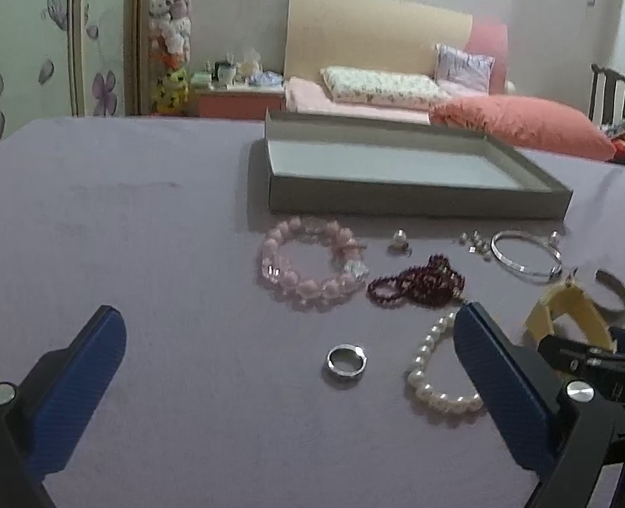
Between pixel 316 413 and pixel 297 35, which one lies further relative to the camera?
pixel 297 35

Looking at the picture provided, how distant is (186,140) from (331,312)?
1.038ft

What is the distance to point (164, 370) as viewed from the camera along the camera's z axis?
0.610 feet

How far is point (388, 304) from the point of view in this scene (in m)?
0.25

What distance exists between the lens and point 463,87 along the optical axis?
6.831 feet

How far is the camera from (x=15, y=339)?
177mm

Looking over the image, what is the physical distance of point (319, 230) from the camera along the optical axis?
307 mm

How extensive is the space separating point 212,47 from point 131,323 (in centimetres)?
220.8

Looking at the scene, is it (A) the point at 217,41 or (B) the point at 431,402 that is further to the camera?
(A) the point at 217,41

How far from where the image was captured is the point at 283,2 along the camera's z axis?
75.36 inches

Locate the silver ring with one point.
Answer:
(344,363)

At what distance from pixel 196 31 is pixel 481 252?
2.19 metres

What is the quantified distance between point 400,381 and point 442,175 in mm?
304

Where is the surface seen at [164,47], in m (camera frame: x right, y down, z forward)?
(-0.783, -1.072, 1.791)

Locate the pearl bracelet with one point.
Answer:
(435,379)

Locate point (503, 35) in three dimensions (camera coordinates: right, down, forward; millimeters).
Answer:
(1281, -1367, 2097)

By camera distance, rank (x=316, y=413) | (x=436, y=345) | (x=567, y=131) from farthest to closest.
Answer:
(x=567, y=131)
(x=436, y=345)
(x=316, y=413)

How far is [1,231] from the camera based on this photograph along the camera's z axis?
25.2 cm

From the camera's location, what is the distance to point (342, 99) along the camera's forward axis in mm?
1810
